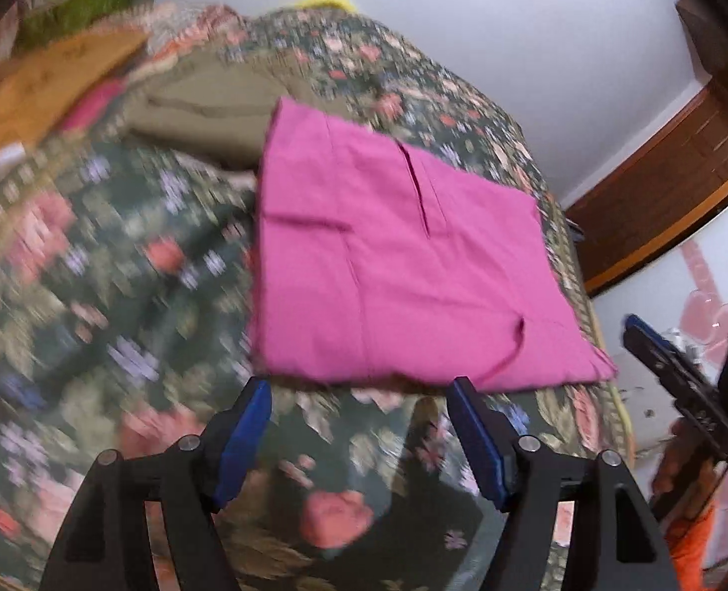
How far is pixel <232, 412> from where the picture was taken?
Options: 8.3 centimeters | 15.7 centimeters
8.3 centimeters
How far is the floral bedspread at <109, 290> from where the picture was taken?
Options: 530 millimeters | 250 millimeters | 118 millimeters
118 millimeters
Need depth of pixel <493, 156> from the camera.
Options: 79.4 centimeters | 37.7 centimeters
37.7 centimeters
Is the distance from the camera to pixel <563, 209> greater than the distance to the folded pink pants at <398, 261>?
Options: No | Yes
Yes
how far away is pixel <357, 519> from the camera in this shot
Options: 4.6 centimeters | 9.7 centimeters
9.7 centimeters
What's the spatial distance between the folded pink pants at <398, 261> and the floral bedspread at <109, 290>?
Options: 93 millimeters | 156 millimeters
156 millimeters
